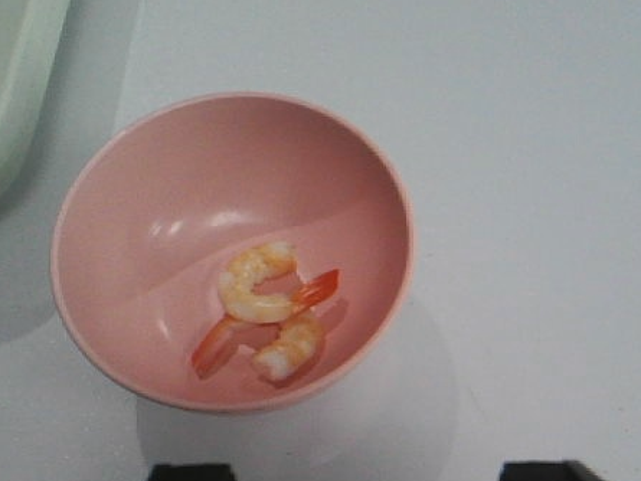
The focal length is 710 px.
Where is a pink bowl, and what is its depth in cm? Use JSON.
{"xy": [213, 176], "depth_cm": 31.1}
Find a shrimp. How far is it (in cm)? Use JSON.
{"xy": [300, 340], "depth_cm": 29.3}
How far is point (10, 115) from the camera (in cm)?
29.4
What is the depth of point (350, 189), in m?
0.30
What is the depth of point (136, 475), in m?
0.29
